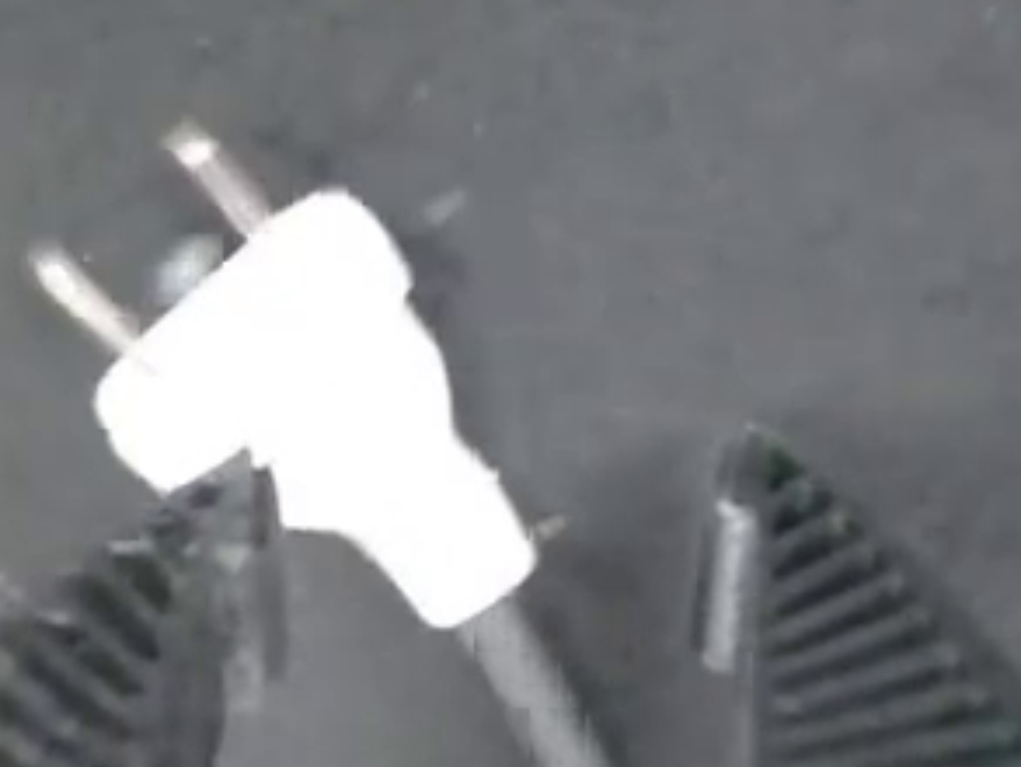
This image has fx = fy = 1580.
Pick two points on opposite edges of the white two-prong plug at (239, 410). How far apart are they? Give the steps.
Real size ≈ 2.8 cm
Opposite edges: (122, 463), (424, 328)
Apparent size = √((424 − 122)² + (463 − 328)²) = 331 px
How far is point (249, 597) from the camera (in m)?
0.12
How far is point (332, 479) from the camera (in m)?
0.12
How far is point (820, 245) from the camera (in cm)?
12.5
